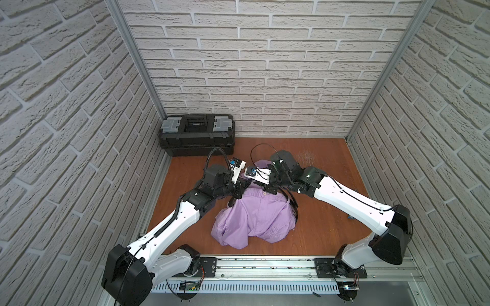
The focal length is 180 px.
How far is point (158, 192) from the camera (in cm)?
98.9
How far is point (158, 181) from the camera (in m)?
1.07
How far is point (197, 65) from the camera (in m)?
0.91
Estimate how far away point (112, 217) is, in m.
0.74
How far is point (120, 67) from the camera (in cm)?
76.8
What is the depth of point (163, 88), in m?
1.00
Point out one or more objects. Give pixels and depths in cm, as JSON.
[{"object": "black plastic toolbox", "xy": [180, 135], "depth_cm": 99.5}]
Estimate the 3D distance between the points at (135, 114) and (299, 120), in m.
0.91
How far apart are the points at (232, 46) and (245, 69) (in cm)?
12.4
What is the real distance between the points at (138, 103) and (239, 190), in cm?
67.1
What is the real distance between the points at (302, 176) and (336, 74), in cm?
68.9
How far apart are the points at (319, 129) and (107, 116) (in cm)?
113.8
